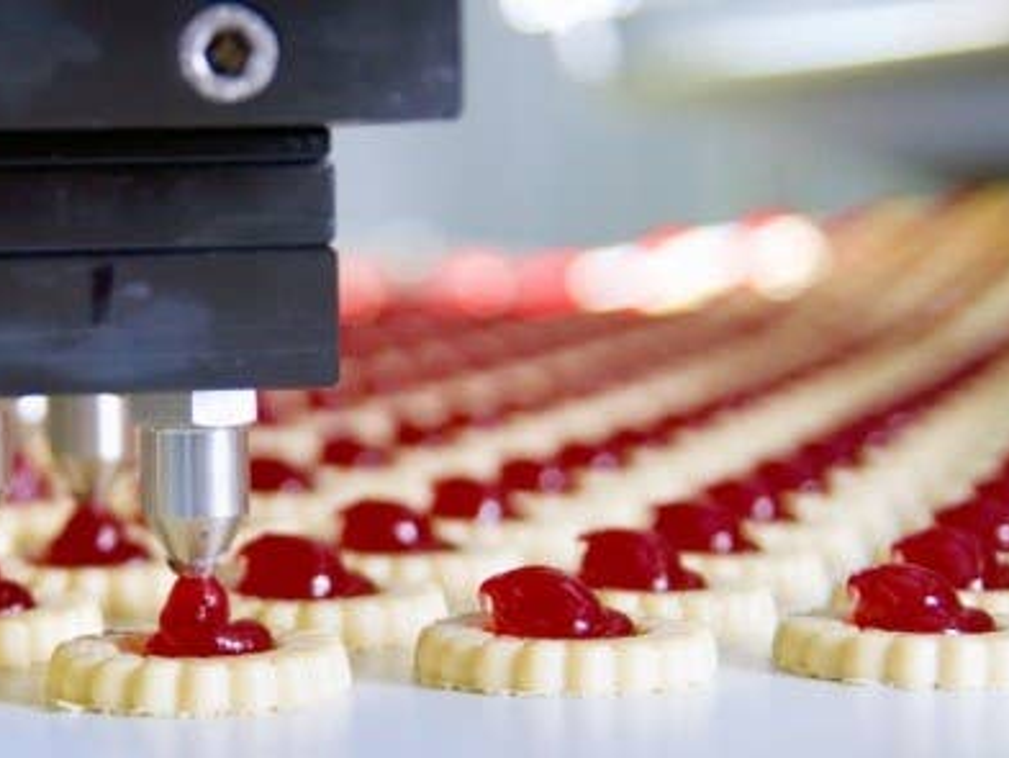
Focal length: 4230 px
Prompt: What distance is the red jam filling at pixel 548,607 from the camera at, in millimetres? A rough figure will do.
Response: 715

Prompt: How far is the surface at 181,312 to the red jam filling at pixel 548,607, in millimetres? A rough figure will do.
Response: 107

Prompt: How far apart, point to point, are the surface at 147,235 and the surface at 928,607, in millimetres? A rough figure will do.
Response: 160

Prompt: What's the distance from my viewpoint to the surface at 181,312, in millimetres? A rough figure will do.
Response: 643

Prompt: Say the depth of the surface at 147,235. Measure in millimetres. A rough figure will do.
Response: 642

Prompt: How far away does the surface at 219,322 sit from the point where this was shot, in millimetres? A rough figure will do.
Response: 645

Prompt: If I'm looking through this camera, how far away is the surface at 928,607, in millimetres? A rough figure will do.
Response: 712

